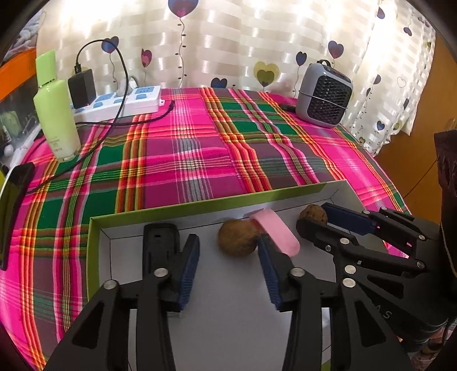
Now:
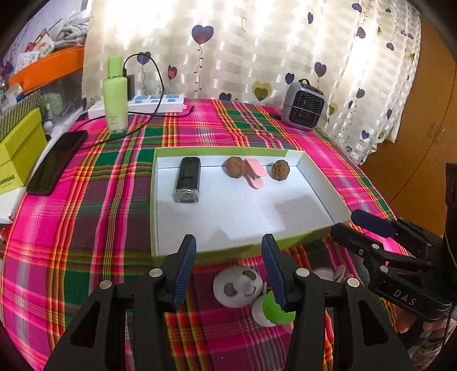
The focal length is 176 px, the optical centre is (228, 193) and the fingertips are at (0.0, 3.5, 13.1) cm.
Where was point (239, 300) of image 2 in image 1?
out of view
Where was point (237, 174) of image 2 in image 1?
[238, 251]
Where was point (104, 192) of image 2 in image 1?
[50, 280]
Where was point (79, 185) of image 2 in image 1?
[26, 261]
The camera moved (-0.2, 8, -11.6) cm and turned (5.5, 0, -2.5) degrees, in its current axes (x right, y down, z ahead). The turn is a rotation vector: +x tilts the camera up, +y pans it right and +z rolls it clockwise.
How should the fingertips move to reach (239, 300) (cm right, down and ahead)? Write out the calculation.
In image 1: out of view, so can't triangulate
Depth ≈ 12.3 cm
Right of the camera ≈ 0.9 cm
Down from the camera ≈ 8.6 cm
From the fingertips = (right, down, depth) − fingertips = (0.9, 8.6, 12.3) − (0.0, 3.5, 13.1) = (0.9, 5.1, -0.8) cm
Between the fingers? no
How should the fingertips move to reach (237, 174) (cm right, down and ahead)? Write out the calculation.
In image 1: (238, 251)
Lens distortion: small
Corrected for the turn = (238, 251) rotated by (-5.5, 0, 2.5) degrees = (235, 271)
Shift in y = 271 − 174 = 97 px
Pixels from centre = 271 − 193 = 78 px
Depth = (focal length × move down − pixels from centre × move ahead) / shift = (176 × 8 − 78 × (-11.6)) / 97 = (1408 − (-904.8)) / 97 = 2312.8 / 97 = 23.8 cm
Right of the camera = (x − centre x) × depth / focal length = (237 − 228) × 23.8 / 176 = 1.2 cm
Down from the camera = (y − centre y) × depth / focal length = (174 − 193) × 23.8 / 176 = -2.6 cm
From the fingertips = (right, down, depth) − fingertips = (1.2, -2.6, 23.8) − (0.0, 3.5, 13.1) = (1.2, -6.1, 10.7) cm
Between the fingers? no
